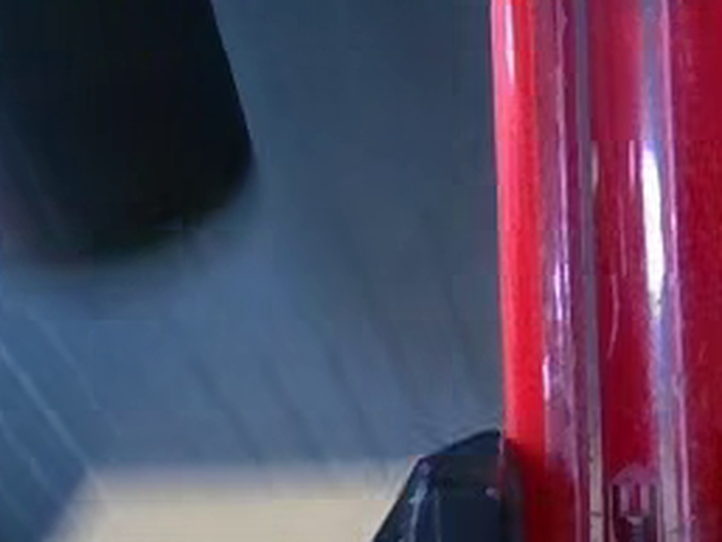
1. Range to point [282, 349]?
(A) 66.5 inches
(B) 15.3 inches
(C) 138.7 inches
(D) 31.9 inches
(B)
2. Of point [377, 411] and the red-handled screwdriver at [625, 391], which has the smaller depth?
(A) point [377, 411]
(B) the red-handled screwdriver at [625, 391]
(B)
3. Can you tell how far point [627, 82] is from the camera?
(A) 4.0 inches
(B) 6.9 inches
(A)
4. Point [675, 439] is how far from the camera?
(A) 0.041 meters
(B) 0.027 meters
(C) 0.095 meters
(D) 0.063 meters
(C)
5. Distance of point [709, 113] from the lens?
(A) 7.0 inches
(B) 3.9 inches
(B)
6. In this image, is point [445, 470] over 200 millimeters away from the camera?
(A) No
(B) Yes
(A)
